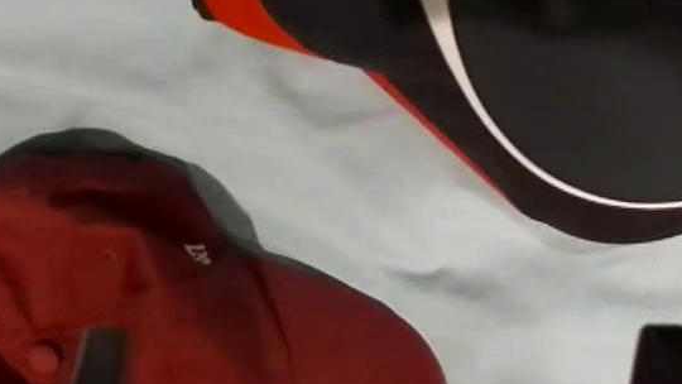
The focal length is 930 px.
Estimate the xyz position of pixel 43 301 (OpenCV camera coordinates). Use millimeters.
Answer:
(-129, 47, 388)

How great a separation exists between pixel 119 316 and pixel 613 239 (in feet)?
0.641

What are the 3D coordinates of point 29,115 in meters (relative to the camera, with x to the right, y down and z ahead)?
(-0.137, -0.034, 0.399)

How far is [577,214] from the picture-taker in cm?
35.6

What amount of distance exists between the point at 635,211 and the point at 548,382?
106 millimetres

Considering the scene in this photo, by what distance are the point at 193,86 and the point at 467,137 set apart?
4.43 inches

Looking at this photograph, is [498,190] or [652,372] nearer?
[652,372]

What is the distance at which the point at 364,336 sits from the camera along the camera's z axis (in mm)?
408

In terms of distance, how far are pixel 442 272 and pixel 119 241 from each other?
0.448 feet

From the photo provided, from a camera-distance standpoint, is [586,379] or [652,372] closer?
[652,372]

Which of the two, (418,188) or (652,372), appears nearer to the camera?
(652,372)

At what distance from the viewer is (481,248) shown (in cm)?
39.2

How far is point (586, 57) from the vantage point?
0.302 m

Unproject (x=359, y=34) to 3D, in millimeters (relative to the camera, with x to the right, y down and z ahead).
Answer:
(5, -51, 314)

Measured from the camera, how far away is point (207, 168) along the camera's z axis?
39.6 cm

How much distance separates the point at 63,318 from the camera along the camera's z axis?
1.279 feet

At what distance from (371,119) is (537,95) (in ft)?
0.267

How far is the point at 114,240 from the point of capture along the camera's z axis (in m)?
0.375

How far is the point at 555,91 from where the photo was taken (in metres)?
0.310

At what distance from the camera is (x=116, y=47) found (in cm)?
38.0

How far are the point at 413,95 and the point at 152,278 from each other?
5.02 inches
